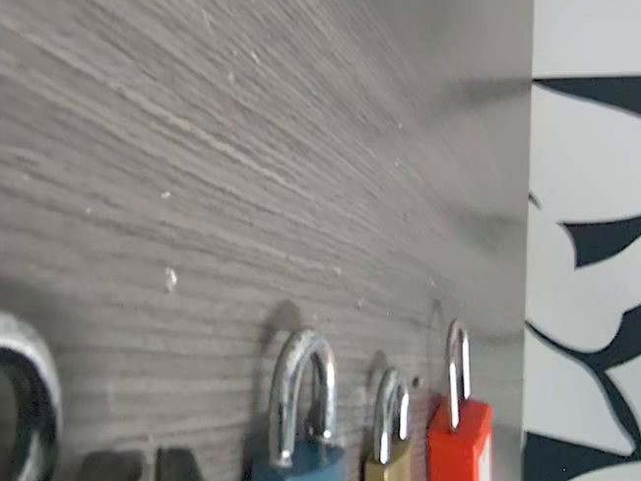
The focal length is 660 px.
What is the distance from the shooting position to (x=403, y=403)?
275 millimetres

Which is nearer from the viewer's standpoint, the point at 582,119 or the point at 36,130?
the point at 36,130

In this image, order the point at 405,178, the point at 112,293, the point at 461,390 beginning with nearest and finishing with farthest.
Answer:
1. the point at 112,293
2. the point at 405,178
3. the point at 461,390

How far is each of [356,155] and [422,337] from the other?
0.383 ft

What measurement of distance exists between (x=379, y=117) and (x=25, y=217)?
6.96 inches

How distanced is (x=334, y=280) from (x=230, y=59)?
0.288ft

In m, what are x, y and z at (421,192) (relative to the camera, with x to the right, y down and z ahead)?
(0.041, -0.022, 0.314)

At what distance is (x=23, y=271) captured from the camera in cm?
9.1

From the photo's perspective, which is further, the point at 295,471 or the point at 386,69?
the point at 386,69

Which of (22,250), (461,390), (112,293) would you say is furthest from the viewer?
(461,390)

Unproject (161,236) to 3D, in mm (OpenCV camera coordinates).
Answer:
(-30, -1, 124)

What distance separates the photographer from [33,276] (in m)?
0.093

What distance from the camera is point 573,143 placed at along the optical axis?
2.476 feet

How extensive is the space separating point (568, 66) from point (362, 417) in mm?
613

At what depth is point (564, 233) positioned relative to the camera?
746 millimetres

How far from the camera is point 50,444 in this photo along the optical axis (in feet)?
0.303

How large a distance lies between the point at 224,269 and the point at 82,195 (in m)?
0.052

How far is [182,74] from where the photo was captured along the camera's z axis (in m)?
0.126

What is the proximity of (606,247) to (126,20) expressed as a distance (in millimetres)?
691

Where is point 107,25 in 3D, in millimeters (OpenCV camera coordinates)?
(-35, -33, 103)

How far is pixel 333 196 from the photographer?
0.211 m

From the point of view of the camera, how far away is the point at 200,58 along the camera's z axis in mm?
132

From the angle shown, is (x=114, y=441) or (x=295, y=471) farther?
(x=295, y=471)
